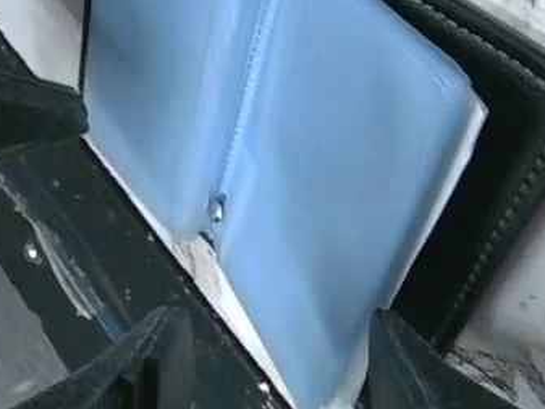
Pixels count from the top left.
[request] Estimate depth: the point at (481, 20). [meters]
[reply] approximately 0.128 m
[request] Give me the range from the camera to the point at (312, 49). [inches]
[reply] approximately 6.0 in
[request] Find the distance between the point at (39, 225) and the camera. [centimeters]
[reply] approximately 31.9 cm
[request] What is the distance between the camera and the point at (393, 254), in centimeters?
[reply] approximately 13.8 cm
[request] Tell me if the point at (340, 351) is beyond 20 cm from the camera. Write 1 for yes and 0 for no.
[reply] 0
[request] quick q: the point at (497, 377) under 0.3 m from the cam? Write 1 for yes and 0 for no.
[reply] 1
